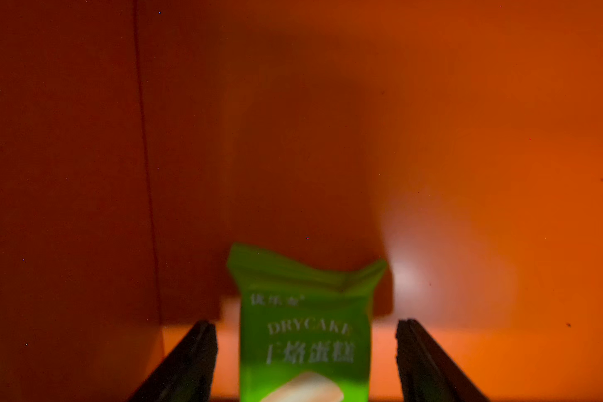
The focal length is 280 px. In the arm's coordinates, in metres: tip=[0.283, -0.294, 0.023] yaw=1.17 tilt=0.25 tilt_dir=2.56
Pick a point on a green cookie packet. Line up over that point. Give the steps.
Green cookie packet: at (305, 308)
Spot straight below the gripper: (308, 331)
Offset right in the picture ≈ -0.001 m
Offset up in the picture ≈ 0.014 m
Picture right, in the arm's axes = (cos(yaw), sin(yaw)) = (cos(1.17), sin(1.17)) = (0.390, 0.921)
Picture up, in the arm's axes = (-sin(yaw), cos(yaw)) = (-0.921, 0.390)
Move = offset right × picture right + offset up × picture up = -0.001 × (0.390, 0.921) + 0.014 × (-0.921, 0.390) = (-0.013, 0.005) m
New position = tip + move = (0.283, -0.294) + (-0.013, 0.005) = (0.270, -0.289) m
Distance to move = √((-0.013)² + 0.005²) = 0.014 m
Lined up already (within 0.02 m)? 0.014 < 0.02, so yes
